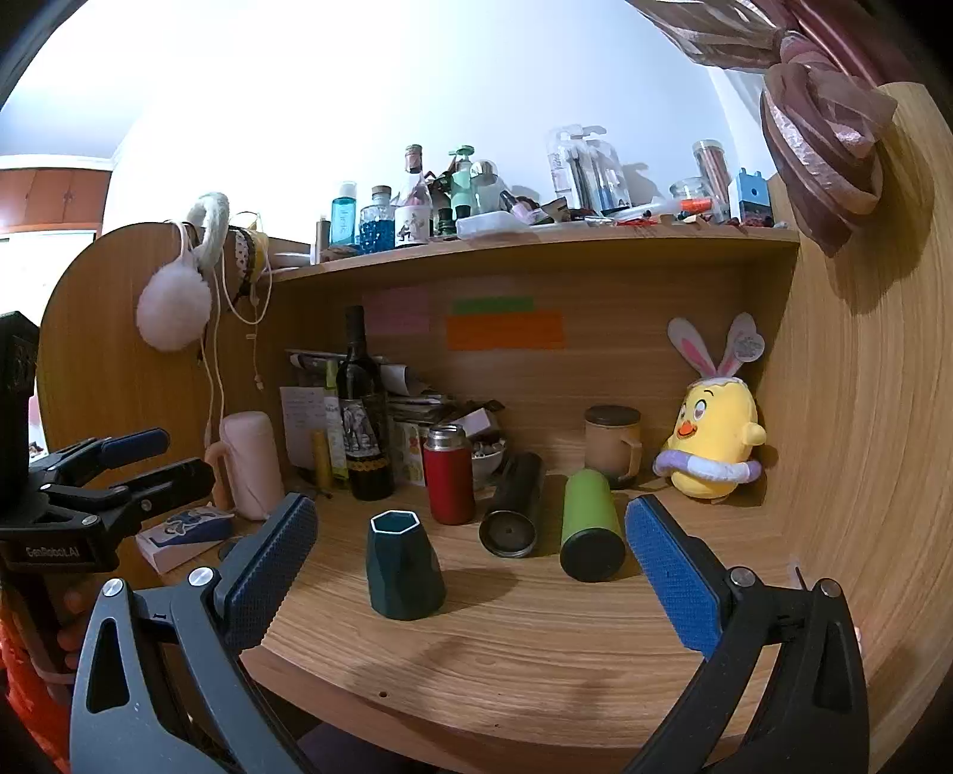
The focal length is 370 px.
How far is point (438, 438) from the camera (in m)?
0.45
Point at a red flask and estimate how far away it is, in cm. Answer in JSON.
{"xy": [448, 468], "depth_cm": 44.8}
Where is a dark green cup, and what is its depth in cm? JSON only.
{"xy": [405, 581], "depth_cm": 28.3}
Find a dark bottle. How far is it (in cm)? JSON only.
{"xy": [362, 396], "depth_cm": 51.1}
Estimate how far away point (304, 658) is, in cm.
22.4
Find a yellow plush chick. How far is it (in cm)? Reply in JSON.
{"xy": [716, 425], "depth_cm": 40.5}
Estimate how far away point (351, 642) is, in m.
0.25
